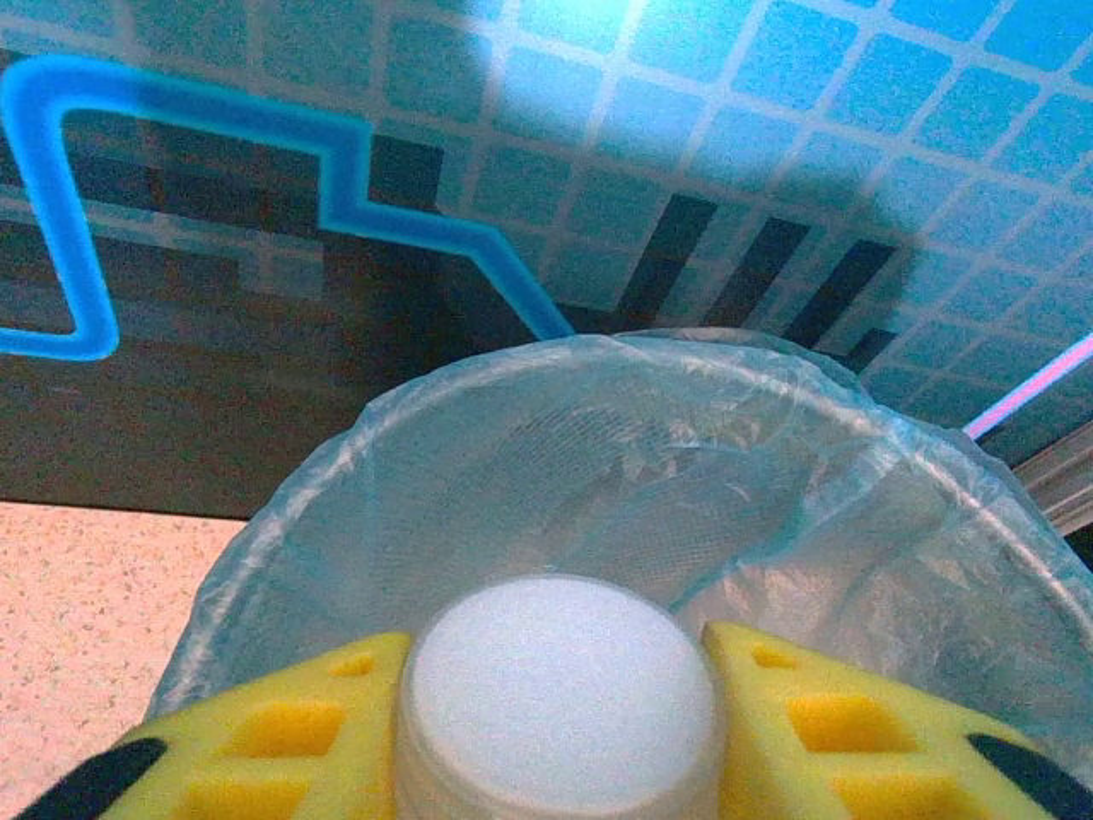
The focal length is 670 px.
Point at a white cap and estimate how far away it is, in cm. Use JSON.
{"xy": [561, 702], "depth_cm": 7.4}
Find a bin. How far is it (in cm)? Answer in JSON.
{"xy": [513, 462], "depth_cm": 22.7}
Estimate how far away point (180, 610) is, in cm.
39.2
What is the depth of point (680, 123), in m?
0.236
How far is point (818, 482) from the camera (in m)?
0.239
